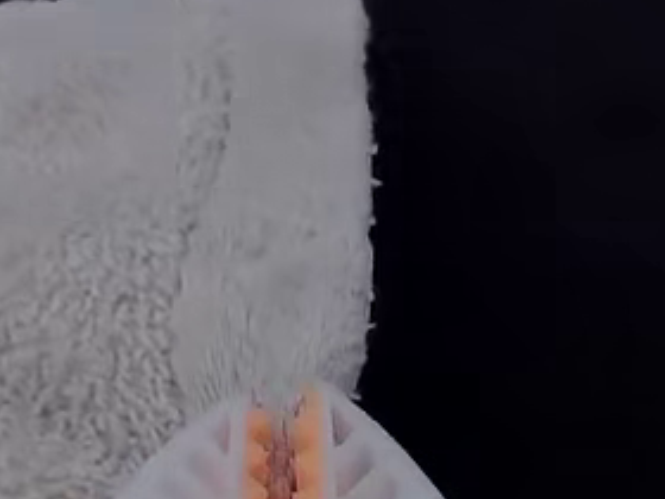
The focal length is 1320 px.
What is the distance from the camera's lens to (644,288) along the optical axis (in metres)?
0.185

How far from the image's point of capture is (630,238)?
189 millimetres

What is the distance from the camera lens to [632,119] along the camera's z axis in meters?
0.197

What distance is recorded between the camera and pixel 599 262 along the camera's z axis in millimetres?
188
